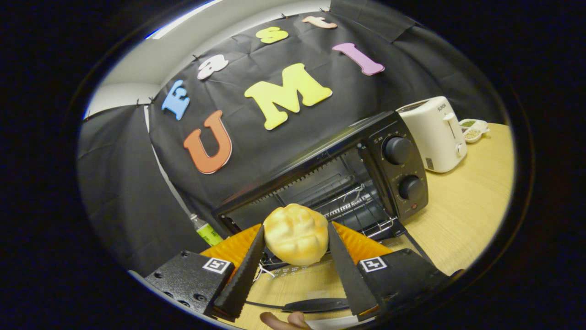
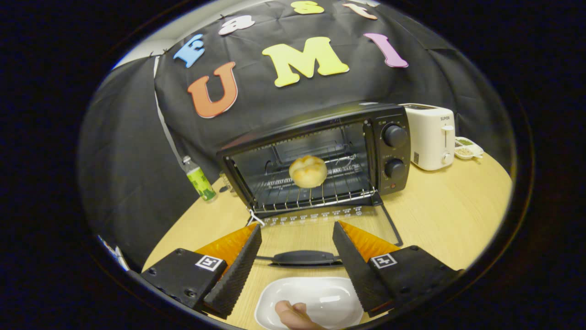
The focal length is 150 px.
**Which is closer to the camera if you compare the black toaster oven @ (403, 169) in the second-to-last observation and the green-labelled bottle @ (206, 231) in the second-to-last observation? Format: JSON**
{"estimate": "black toaster oven"}

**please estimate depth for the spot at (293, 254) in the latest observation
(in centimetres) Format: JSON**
{"estimate_cm": 17.3}

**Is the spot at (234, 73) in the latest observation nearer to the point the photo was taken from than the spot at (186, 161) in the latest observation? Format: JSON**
{"estimate": false}

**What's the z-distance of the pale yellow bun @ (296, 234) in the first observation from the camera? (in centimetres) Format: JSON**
{"estimate_cm": 12.0}

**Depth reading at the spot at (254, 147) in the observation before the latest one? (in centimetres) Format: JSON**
{"estimate_cm": 60.9}

